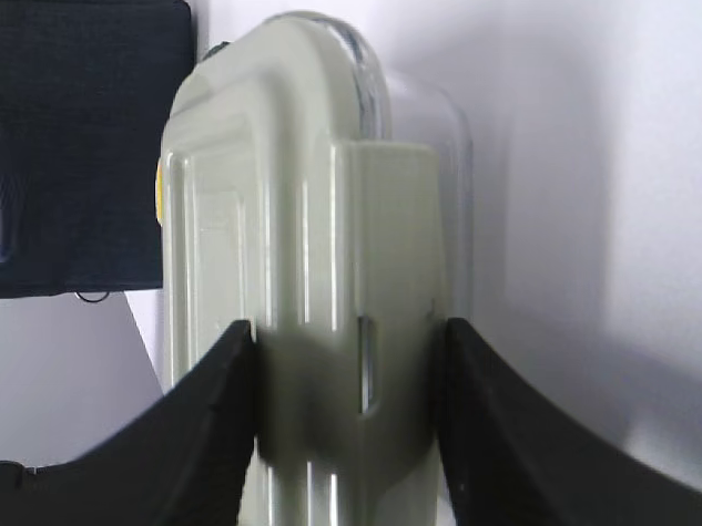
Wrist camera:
### So how much further back is pixel (189,40) than pixel (375,233), then?
roughly 284 mm

### So how much further back is pixel (36,79) than pixel (185,416), then?
roughly 251 mm

### So how much further back is pixel (43,349) than pixel (643,452), then?
roughly 850 mm

### What's the distance between pixel (643,452) and pixel (189,40)?
roughly 370 mm

### Work out how far pixel (668,64) is from the camera's viewpoint.
roughly 93 mm

